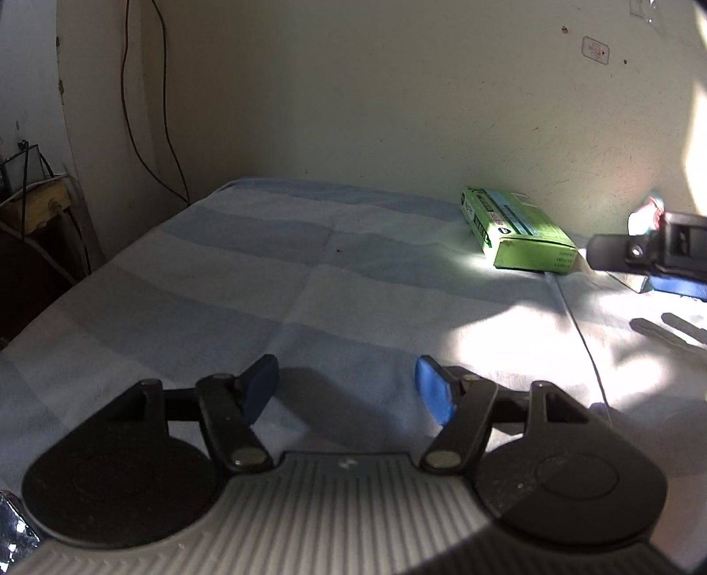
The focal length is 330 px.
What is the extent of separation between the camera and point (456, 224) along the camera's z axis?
0.297 metres

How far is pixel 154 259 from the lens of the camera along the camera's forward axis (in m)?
0.241

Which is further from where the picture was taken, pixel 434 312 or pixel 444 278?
pixel 444 278

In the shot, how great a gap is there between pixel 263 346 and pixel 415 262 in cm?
12.9

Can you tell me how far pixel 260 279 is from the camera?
0.732 ft

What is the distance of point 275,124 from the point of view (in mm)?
352

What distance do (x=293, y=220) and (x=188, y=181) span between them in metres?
0.239

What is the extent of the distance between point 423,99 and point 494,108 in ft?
0.242

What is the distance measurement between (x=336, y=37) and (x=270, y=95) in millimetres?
103

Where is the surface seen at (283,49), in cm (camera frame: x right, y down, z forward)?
(-6.7, -25.9, 29.3)

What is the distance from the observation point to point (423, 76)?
10.94 inches

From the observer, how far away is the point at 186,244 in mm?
260

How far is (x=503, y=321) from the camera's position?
191 millimetres

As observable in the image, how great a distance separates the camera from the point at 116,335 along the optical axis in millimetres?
174

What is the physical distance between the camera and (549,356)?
165 mm

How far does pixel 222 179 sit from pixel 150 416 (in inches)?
15.87

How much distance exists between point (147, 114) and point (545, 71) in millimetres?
499

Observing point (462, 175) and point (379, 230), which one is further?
point (462, 175)

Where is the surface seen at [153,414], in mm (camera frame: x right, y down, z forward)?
(-50, 34, 71)

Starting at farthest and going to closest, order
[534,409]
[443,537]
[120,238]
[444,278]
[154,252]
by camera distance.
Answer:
[120,238] > [154,252] > [444,278] > [534,409] > [443,537]

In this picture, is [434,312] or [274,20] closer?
[434,312]

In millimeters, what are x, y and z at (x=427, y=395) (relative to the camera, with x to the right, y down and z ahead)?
(34, 45, 127)

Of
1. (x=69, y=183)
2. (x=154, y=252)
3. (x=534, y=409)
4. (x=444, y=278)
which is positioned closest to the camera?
(x=534, y=409)
